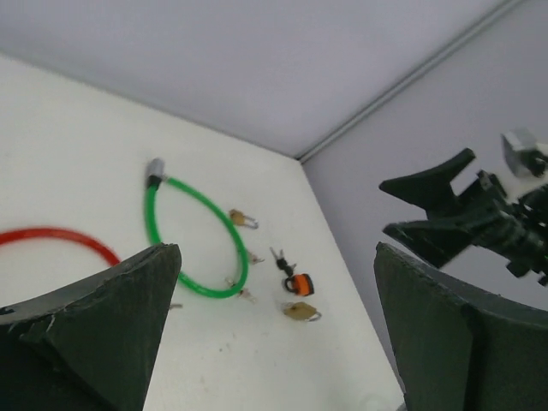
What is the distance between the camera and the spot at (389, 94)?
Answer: about 36.3 in
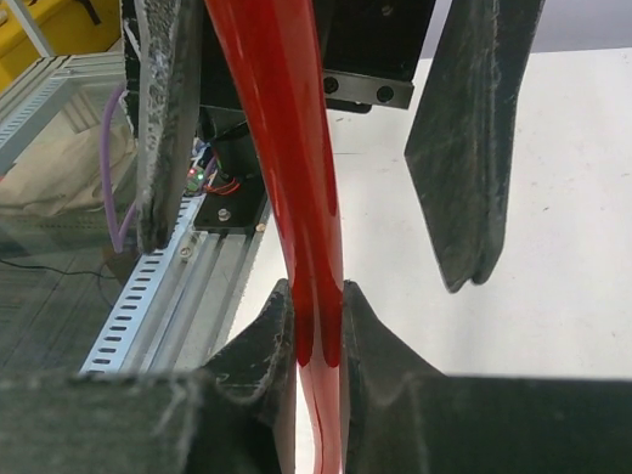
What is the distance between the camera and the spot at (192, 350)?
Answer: about 16.1 in
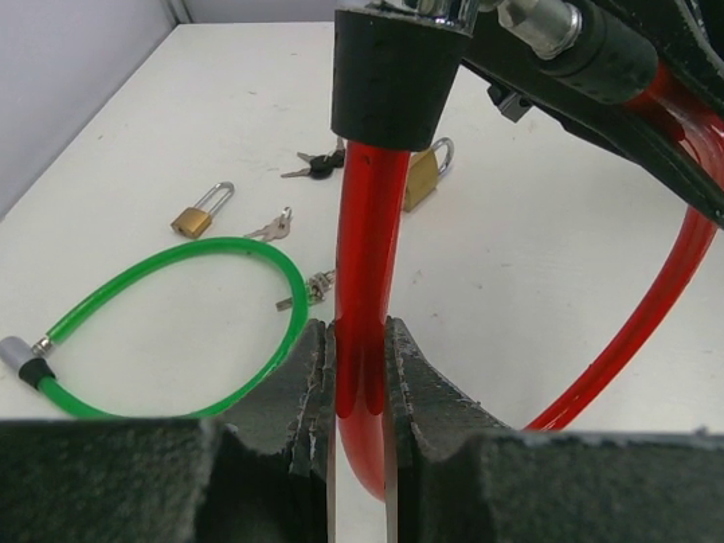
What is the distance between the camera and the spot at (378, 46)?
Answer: about 3.4 in
